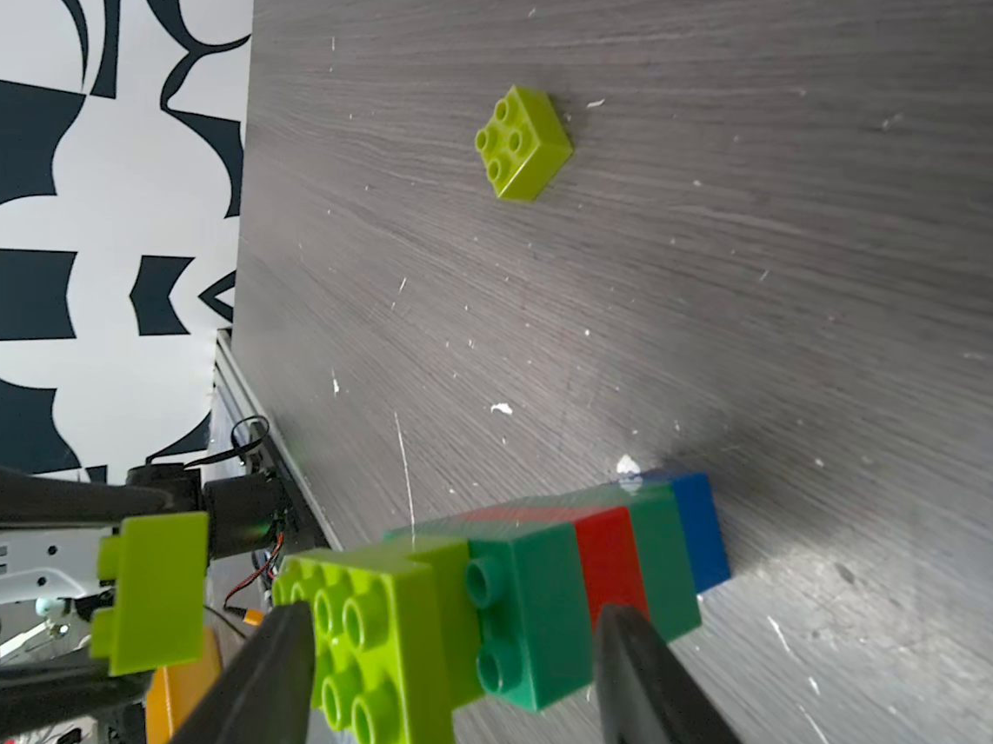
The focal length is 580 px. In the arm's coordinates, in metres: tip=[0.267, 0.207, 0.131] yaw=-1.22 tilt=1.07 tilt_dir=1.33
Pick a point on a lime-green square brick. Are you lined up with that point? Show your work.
Lime-green square brick: pixel (521, 140)
Where the gripper would land, going straight down: (833, 512)
Gap right in the image ≈ -0.104 m
Gap up in the image ≈ 0.118 m
Image right, in the arm's axes = (cos(yaw), sin(yaw)) = (cos(-1.22), sin(-1.22)) = (0.344, -0.939)
Image up, in the arm's axes = (-sin(yaw), cos(yaw)) = (0.939, 0.344)
Move = gap right × image right + gap up × image up = -0.104 × (0.344, -0.939) + 0.118 × (0.939, 0.344) = (0.075, 0.138) m
New position = tip + move = (0.267, 0.207) + (0.075, 0.138) = (0.342, 0.345) m
Distance to move = √(0.075² + 0.138²) = 0.157 m
Lined up (within 0.02 m)? 0.157 ≥ 0.02, so no
